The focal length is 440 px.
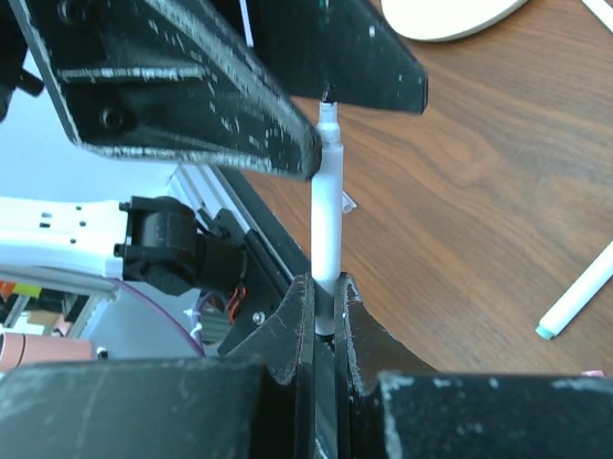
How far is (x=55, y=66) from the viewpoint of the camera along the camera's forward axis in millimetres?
122

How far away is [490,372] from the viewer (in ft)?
0.967

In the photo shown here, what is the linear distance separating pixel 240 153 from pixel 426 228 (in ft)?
0.916

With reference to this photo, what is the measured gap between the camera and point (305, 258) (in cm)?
46.5

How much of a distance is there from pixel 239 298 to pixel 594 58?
1.336 ft

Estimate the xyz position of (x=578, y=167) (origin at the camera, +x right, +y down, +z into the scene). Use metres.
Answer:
(0.188, -0.043, 0.289)

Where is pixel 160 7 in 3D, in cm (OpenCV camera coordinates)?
(-3.4, -5.2, 10.4)

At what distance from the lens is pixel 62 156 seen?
646 mm

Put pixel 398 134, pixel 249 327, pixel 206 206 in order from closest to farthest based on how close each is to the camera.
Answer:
pixel 398 134 < pixel 249 327 < pixel 206 206

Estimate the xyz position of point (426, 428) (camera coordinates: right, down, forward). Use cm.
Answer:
(0.9, 1.4, 3.0)

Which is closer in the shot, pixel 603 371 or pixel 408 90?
pixel 408 90

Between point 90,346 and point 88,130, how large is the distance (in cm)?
75.4

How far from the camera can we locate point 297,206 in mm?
498

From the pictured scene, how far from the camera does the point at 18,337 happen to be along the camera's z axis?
707 millimetres

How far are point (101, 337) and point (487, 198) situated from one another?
27.20 inches

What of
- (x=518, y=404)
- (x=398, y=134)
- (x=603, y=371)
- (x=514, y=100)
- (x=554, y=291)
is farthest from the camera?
(x=398, y=134)

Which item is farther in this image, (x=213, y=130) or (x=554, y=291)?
(x=554, y=291)

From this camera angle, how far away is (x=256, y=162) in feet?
0.367

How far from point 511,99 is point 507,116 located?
0.015 m

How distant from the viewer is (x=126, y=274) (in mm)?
425

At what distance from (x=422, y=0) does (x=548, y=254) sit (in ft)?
0.960

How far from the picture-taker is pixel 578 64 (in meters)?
0.309
